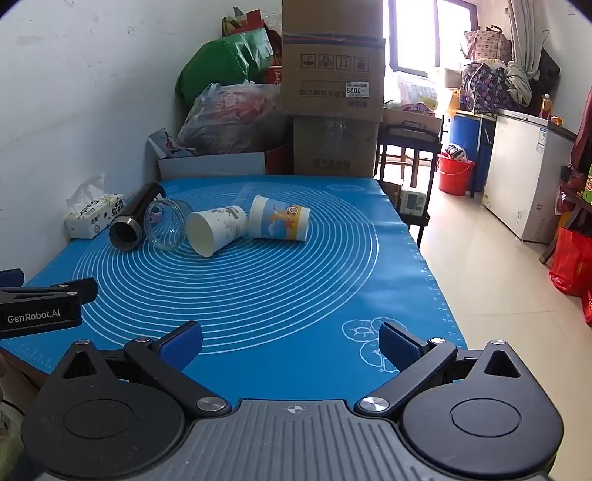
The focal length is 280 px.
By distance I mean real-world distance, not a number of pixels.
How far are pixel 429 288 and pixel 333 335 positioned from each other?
0.15m

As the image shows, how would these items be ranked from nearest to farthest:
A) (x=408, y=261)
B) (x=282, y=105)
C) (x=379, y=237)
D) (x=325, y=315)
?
(x=325, y=315), (x=408, y=261), (x=379, y=237), (x=282, y=105)

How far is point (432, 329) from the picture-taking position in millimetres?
274

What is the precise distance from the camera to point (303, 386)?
225 millimetres

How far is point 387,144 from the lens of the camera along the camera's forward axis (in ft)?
2.50

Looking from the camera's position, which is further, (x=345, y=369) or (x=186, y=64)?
(x=186, y=64)

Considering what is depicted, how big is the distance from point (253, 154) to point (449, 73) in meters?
2.39

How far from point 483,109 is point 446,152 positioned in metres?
0.56

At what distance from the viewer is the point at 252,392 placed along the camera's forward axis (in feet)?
0.72

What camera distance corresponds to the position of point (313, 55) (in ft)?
1.82

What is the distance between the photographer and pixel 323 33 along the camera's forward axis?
1.684 ft

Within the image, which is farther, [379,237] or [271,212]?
[379,237]

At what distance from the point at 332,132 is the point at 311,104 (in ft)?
0.42

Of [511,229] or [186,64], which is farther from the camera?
[511,229]

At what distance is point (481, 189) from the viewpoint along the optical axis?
209.4 centimetres

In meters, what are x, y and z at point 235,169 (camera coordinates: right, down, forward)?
(-0.176, -0.263, 0.766)

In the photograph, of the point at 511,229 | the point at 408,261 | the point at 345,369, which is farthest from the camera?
the point at 511,229

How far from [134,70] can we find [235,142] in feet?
1.36

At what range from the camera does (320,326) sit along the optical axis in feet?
0.94

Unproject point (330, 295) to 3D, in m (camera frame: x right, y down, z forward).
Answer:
(0.042, 0.042, 0.331)

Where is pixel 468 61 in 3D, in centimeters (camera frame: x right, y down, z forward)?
(157.8, -180.5, 166.1)

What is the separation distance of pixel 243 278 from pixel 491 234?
5.799 ft

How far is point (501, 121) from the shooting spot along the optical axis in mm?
1491
